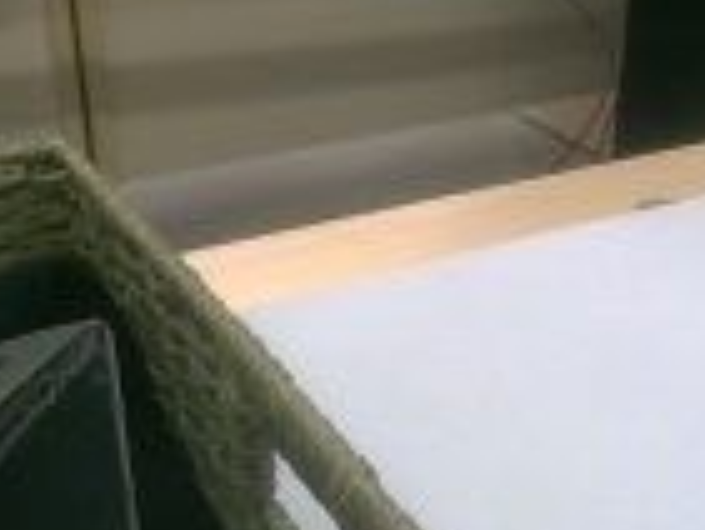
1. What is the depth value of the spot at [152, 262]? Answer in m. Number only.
0.30
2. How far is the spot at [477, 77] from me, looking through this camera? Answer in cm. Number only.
192
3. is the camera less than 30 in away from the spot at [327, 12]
no
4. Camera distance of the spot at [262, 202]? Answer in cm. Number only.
182
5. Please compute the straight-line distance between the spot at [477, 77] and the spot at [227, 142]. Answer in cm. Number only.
47
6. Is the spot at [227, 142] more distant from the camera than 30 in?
yes
